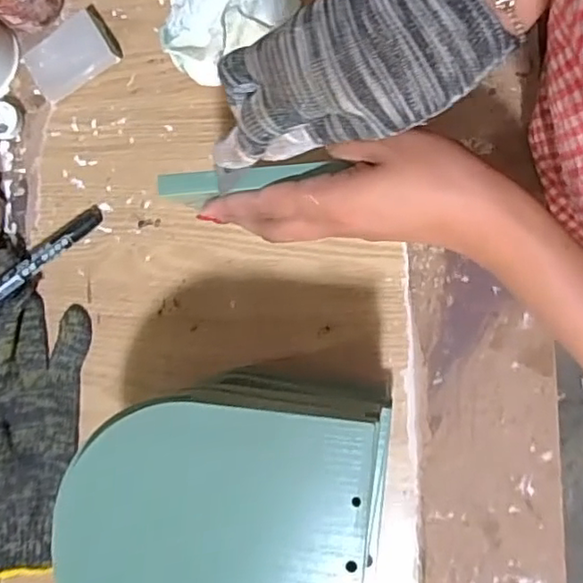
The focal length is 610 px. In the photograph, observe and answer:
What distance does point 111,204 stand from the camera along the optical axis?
50.2 centimetres

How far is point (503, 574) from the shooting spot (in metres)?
0.466

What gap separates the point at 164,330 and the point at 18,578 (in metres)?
0.200

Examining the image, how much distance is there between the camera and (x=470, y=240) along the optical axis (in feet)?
1.008

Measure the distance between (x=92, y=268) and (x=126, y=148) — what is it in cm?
10.0

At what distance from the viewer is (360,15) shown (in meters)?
0.257

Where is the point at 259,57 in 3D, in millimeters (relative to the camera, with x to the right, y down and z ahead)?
(-15, -113, 278)

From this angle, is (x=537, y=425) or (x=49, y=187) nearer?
(x=537, y=425)

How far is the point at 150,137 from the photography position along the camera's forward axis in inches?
19.59

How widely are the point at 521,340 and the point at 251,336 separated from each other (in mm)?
203

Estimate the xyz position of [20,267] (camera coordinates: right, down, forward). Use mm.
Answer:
(-207, -24, 489)

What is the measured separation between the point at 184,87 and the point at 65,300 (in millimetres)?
194

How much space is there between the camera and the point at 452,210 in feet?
0.978

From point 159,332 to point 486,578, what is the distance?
29.5 cm

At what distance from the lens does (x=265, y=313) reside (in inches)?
19.05

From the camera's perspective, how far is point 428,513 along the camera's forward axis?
0.473 metres

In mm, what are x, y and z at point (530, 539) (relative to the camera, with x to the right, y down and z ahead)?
(170, 168, 460)

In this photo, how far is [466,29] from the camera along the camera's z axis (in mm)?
249

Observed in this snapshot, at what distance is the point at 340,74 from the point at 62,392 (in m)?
0.358
